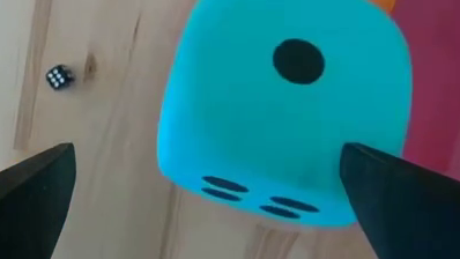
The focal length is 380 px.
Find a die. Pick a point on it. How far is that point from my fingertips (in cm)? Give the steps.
Where the fingertips would meet: at (211, 157), depth ≈ 11.0 cm
Die: at (290, 86), depth ≈ 11.4 cm
Ahead = object depth - fingertip depth = 11.4 - 11.0 = 0.4 cm
Right of the fingertips ≈ 2.5 cm
Down from the fingertips ≈ -2.1 cm
Total distance = sqrt(ahead^2 + right^2 + down^2) = sqrt(0.4^2 + 2.5^2 + (-2.1)^2) = 3.3 cm
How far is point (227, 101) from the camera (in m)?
0.115
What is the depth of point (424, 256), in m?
0.076
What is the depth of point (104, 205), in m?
0.265
